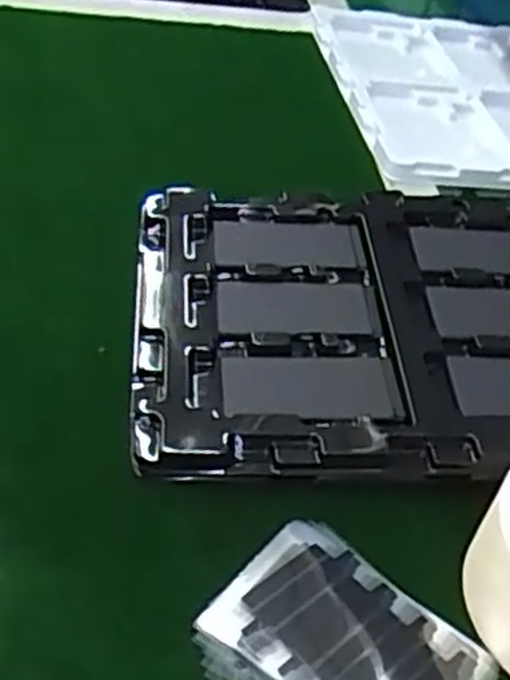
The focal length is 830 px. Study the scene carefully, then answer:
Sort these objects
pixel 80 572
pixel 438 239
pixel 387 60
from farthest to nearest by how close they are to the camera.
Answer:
pixel 387 60 → pixel 438 239 → pixel 80 572

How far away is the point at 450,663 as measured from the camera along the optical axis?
33.0 cm

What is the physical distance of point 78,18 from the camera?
2.643 feet

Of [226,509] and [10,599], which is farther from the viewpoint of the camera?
[226,509]

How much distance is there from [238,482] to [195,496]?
21 millimetres

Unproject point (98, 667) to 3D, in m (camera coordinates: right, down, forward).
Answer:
(-0.062, 0.129, 0.318)

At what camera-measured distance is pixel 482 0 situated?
1.24 meters

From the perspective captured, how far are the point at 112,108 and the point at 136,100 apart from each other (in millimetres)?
27

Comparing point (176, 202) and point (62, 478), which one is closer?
point (62, 478)

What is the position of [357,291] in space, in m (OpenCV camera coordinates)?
(0.061, -0.028, 0.504)

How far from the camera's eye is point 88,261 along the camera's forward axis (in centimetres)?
50.1

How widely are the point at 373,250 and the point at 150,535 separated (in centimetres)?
25.0

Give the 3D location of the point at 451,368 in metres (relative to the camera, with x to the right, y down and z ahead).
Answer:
(0.108, 0.016, 0.452)

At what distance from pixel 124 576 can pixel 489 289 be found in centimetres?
28.6

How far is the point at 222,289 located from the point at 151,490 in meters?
0.15

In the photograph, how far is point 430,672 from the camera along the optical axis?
0.33 m

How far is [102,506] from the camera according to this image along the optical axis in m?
0.38

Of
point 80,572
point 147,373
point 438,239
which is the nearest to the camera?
point 80,572

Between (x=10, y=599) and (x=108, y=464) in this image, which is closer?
(x=10, y=599)

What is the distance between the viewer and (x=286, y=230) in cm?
55.1

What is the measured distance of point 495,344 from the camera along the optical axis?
46.9 cm

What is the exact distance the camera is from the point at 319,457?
399 mm

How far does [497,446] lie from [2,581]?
24.2cm
